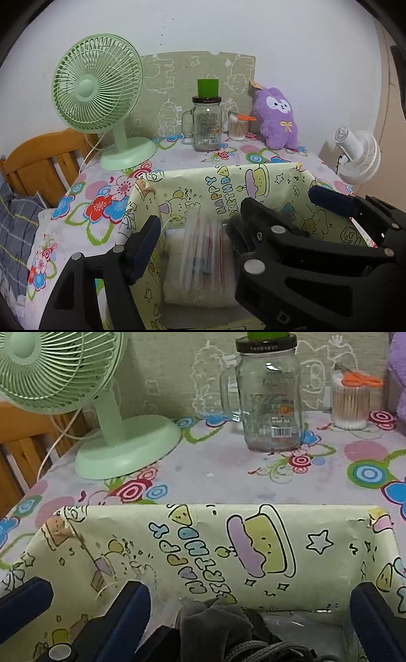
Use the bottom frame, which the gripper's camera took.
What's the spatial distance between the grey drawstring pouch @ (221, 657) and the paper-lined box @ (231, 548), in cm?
5.7
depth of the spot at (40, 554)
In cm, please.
17.2
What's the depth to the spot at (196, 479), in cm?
37.8
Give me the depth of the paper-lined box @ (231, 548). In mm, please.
167
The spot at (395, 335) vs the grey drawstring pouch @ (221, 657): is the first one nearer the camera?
no
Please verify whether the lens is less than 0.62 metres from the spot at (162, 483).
yes
